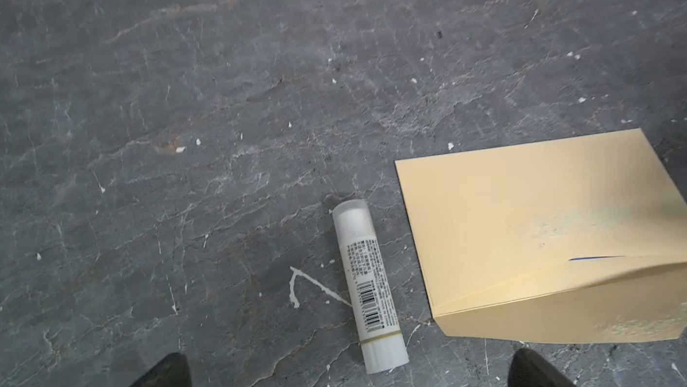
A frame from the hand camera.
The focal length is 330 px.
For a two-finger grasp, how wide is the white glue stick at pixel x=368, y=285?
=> Close to 23 mm.
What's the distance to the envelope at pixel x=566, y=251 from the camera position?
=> I'd estimate 234 mm.
